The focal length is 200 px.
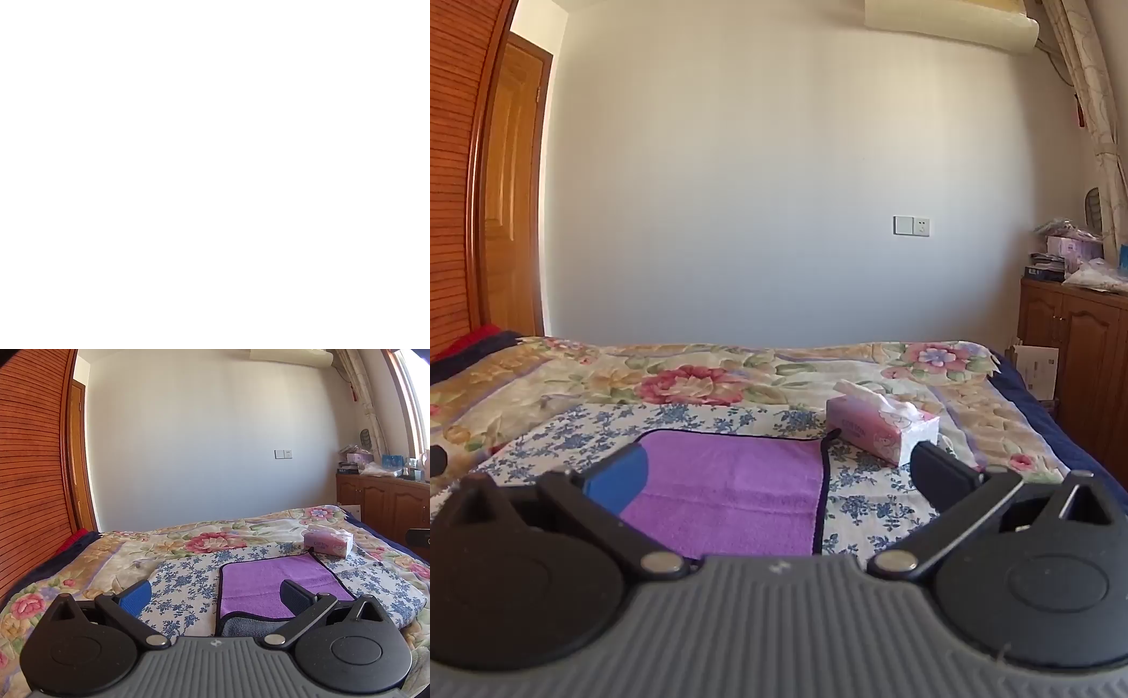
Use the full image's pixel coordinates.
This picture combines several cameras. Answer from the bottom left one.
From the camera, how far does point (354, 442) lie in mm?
1627

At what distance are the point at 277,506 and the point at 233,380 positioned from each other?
132.6 centimetres

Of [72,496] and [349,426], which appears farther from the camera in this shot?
[349,426]

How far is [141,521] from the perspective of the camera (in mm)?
1873

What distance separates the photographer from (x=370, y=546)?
59.0 cm

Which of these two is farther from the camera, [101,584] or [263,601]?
[101,584]

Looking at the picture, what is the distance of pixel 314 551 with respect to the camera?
0.600 meters

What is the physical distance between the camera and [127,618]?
7.1 centimetres

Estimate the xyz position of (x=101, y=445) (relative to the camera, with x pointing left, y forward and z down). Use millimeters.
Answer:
(1169, 1620, -908)

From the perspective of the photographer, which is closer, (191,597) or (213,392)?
(191,597)

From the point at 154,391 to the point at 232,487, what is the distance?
1.243 meters

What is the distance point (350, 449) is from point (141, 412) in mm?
2036

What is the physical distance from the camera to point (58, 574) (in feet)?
1.723

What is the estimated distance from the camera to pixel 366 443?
4.902 ft

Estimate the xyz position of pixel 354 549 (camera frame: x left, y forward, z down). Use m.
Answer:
(-0.462, 0.556, 0.048)

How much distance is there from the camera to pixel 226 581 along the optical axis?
0.494m

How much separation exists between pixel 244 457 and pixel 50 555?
65.30 inches
